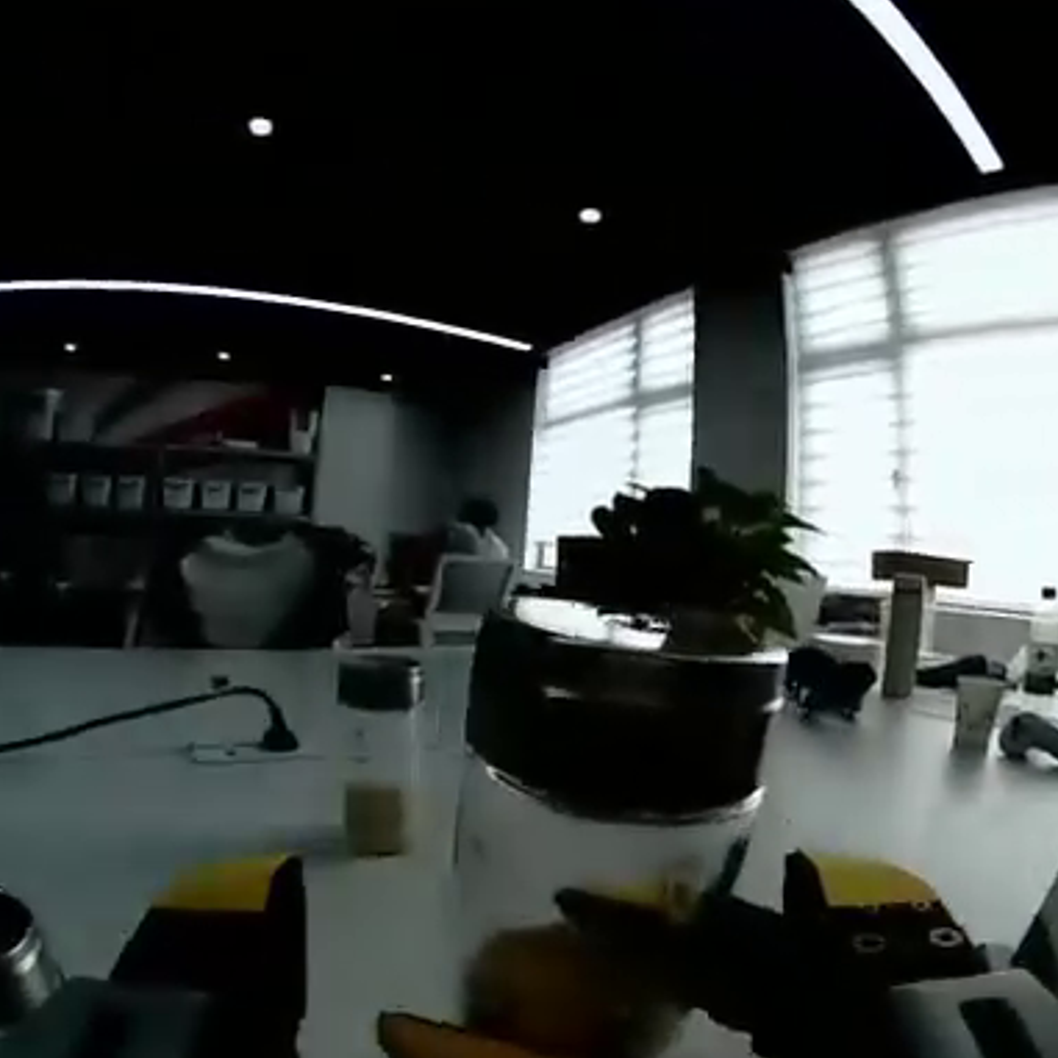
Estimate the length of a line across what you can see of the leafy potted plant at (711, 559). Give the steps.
True span ≈ 32.4 cm
Endpoints: (609, 567), (798, 554)
Span in pixels = sqrt((798 - 609)^2 + (567 - 554)^2) = 189 px
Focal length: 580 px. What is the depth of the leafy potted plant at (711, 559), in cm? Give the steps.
Distance = focal length * true span / span in pixels = 580 * 32.4 / 189 = 99.4 cm
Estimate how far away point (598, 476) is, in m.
3.797
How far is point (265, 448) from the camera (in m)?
4.473
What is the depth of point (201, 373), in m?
4.201
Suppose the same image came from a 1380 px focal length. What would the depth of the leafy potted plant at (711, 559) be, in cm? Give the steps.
Distance = focal length * true span / span in pixels = 1380 * 32.4 / 189 = 236.6 cm
